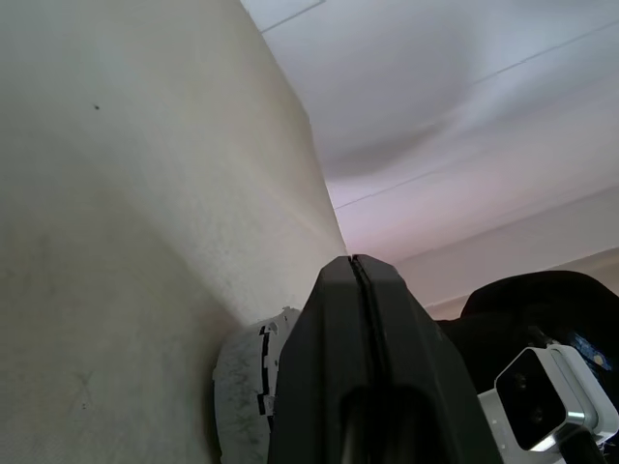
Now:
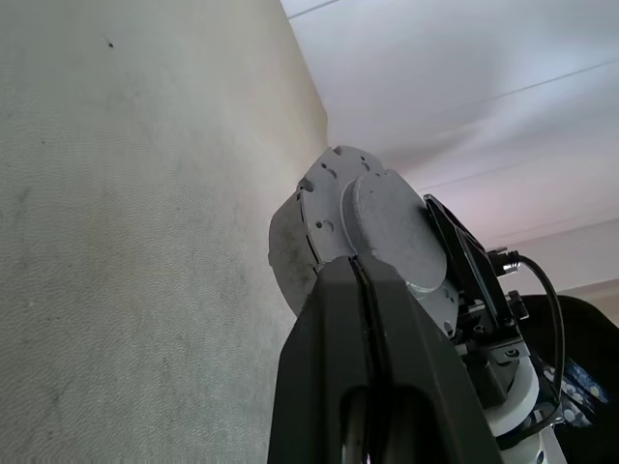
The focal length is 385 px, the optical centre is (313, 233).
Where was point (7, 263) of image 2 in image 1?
out of view
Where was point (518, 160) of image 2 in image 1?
[502, 142]
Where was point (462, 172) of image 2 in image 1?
[447, 159]
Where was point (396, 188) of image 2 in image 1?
moved
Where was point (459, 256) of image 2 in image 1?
moved
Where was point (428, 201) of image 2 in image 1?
moved
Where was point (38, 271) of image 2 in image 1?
out of view
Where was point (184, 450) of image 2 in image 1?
out of view
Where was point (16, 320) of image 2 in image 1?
out of view
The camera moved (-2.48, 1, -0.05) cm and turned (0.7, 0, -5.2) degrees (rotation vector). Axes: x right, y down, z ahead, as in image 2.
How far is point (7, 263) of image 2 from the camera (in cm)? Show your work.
Same point in image 1: out of view, so can't triangulate
Estimated depth ~ 11.2 cm
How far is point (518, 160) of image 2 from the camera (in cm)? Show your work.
Same point in image 1: (502, 142)
Lens distortion: small
Without the rotation = (502, 142) rotated by (-0.7, 0, 5.2) degrees = (509, 164)
Disparity in x = 509 - 518 = -9 px, too small to triangulate
Estimated depth ~ 90.6 cm
